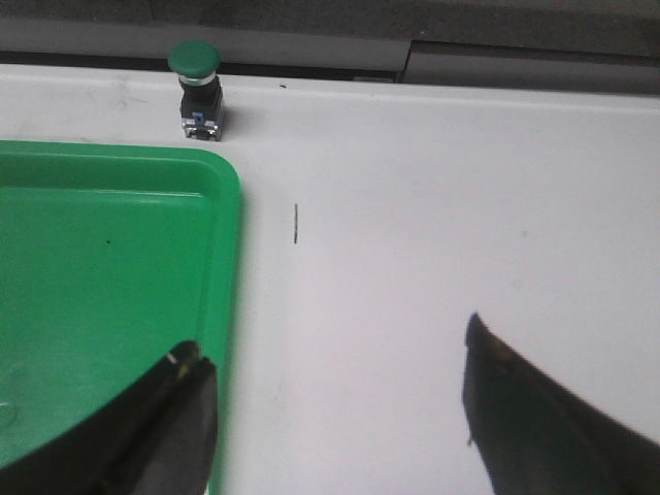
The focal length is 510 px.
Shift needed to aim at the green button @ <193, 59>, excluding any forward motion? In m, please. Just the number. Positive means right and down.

[-0.105, -0.060]

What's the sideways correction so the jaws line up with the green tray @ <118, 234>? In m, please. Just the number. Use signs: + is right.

-0.159

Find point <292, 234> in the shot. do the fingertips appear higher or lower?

lower

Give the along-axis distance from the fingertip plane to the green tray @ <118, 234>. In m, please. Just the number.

0.253

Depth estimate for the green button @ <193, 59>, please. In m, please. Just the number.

0.380

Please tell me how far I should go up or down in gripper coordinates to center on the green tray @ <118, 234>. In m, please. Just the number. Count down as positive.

0.060

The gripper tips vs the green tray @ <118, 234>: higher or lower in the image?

lower

